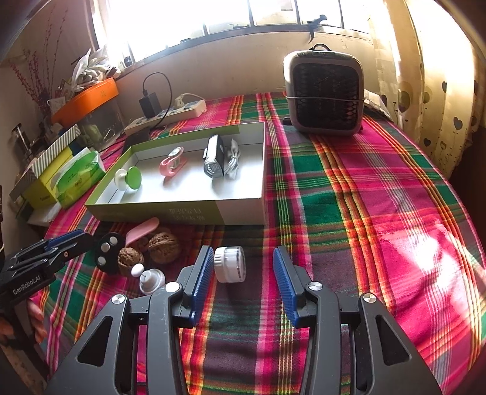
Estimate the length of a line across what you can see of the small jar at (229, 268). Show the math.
Actual size ~ 2.7 cm
Opposite edges: (228, 246), (230, 283)
Size in the image = sqrt((230 - 228)**2 + (283 - 246)**2) = 37 px
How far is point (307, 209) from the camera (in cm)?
16.9
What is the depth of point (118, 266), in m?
0.139
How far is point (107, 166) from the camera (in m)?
0.347
